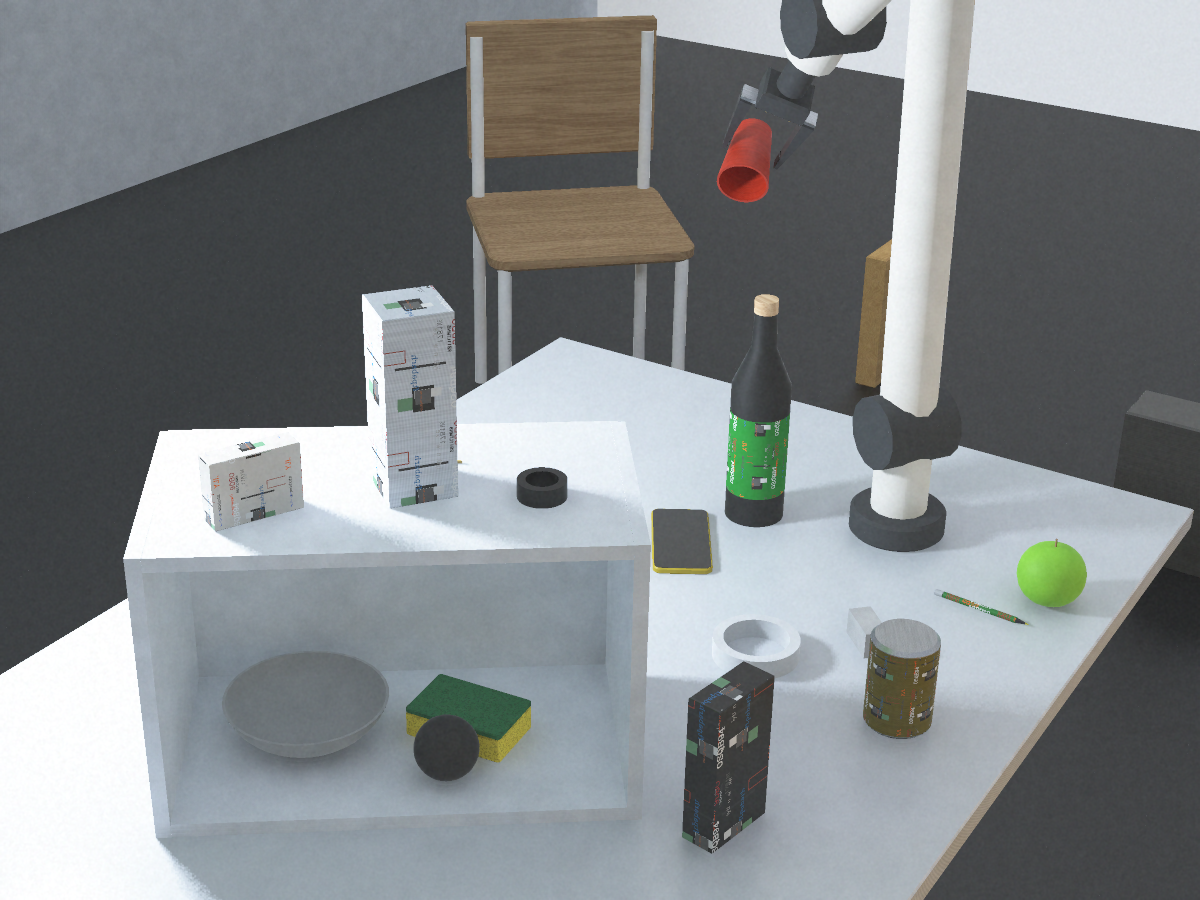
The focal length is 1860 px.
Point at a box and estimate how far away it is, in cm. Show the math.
Position in the image: (411, 395)
Opposite edges: (407, 289), (417, 503)
Apparent size = sqrt((417 - 407)**2 + (503 - 289)**2) = 214 px
Physical size ~ 20.5 cm
Depth = focal length * physical size / apparent size = 1860 * 20.5 / 214 = 178.2 cm
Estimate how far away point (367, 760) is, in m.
1.912
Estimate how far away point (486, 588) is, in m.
2.020
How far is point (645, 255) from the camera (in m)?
3.891
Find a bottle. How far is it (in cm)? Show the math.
Position in the image: (759, 426)
Opposite edges: (753, 526), (766, 294)
Apparent size = sqrt((766 - 753)**2 + (526 - 294)**2) = 232 px
Physical size ~ 30.8 cm
Depth = focal length * physical size / apparent size = 1860 * 30.8 / 232 = 246.9 cm
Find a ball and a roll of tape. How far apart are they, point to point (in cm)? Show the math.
Ball: at (446, 747), depth ~ 184.5 cm
Roll of tape: at (542, 487), depth ~ 177.0 cm
Offset in the image plane ~ 27.7 cm
Depth offset = 184.5 - 177.0 = 7.5 cm
Total distance = sqrt(offset in the image plane**2 + depth offset**2) = sqrt(27.7**2 + 7.5**2) = 28.7 cm
